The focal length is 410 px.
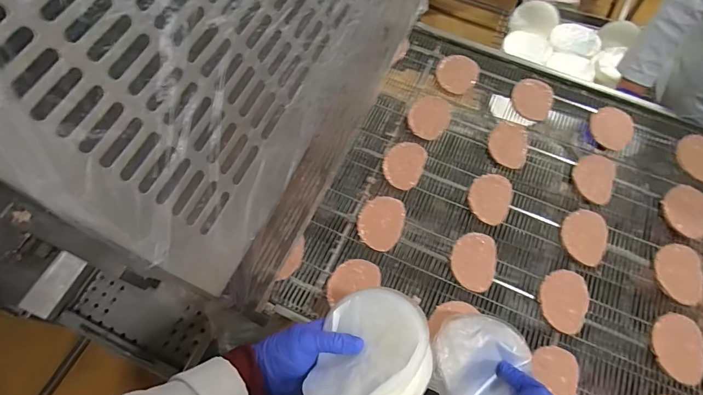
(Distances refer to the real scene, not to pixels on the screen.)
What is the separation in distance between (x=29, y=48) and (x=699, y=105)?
52.21 inches

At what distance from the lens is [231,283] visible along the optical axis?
0.431 metres

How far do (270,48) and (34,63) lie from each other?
0.218 metres

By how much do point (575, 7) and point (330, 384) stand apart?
4.868 feet

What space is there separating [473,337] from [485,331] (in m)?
0.019

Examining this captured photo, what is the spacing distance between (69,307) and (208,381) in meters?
0.674

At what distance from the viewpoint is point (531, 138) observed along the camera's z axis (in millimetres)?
740

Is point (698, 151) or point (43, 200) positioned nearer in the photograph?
point (43, 200)

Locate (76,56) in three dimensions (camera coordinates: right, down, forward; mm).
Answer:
(-203, -105, 301)

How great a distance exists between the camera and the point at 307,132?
1.604ft

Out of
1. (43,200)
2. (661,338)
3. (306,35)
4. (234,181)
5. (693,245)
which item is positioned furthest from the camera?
(693,245)

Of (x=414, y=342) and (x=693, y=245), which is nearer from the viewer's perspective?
(x=414, y=342)

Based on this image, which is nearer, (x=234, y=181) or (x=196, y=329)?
(x=234, y=181)

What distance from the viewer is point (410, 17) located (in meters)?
0.740

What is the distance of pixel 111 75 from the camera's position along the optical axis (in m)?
0.321

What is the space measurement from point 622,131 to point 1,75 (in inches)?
33.62

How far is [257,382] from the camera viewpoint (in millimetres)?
403

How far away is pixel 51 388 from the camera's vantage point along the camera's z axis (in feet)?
4.978

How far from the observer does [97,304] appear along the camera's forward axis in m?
0.904

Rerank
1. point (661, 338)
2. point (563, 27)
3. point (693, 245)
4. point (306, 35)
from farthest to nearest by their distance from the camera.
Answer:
point (563, 27)
point (693, 245)
point (661, 338)
point (306, 35)

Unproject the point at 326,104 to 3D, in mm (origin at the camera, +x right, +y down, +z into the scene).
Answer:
(-31, -117, 509)

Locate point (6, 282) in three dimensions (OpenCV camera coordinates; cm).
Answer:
(-66.3, 16.4, 78.2)

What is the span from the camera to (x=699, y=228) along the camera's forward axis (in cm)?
65.3
